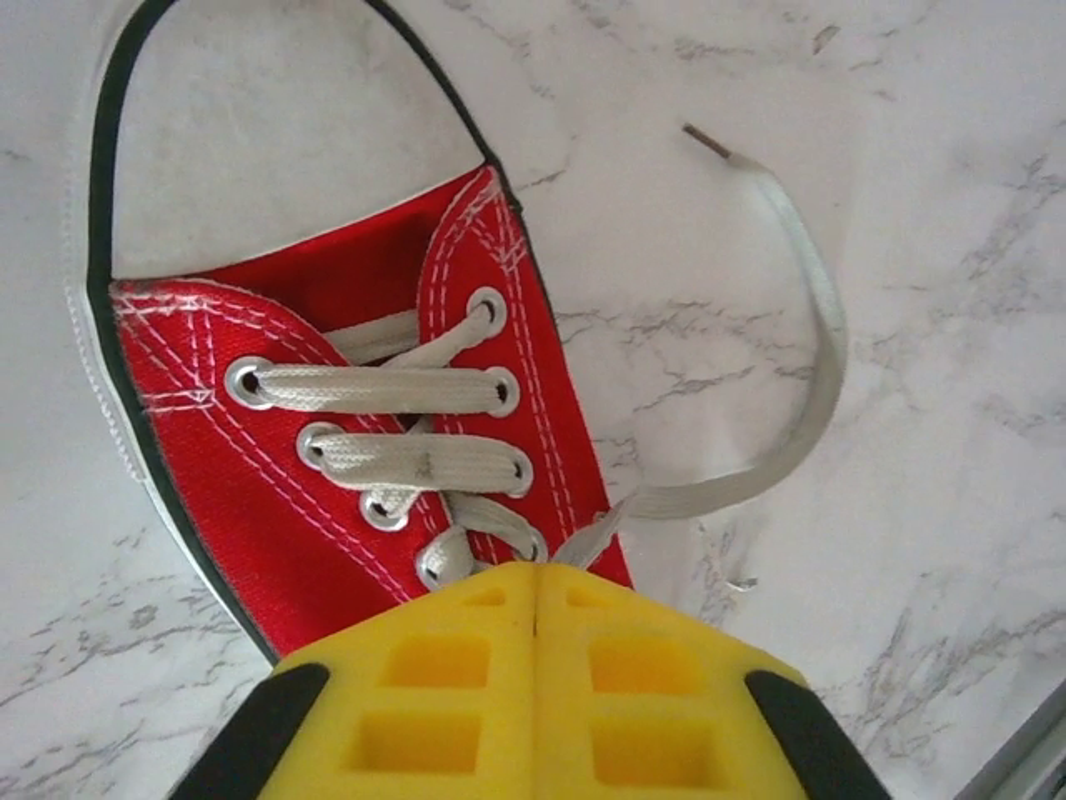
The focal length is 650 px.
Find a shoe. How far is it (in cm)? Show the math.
Pixel: (312, 312)
Edge pixels: (220, 601), (502, 169)
Apparent size = sqrt((502 - 220)^2 + (601 - 169)^2) = 516 px
Actual size ≈ 9.9 cm
Distance from the camera = focal length * actual size / apparent size = 650 * 9.9 / 516 = 12.5 cm
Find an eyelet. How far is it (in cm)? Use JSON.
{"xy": [242, 384], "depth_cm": 11.3}
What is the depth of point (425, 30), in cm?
15.7
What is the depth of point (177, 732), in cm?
14.4
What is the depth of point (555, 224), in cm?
17.6
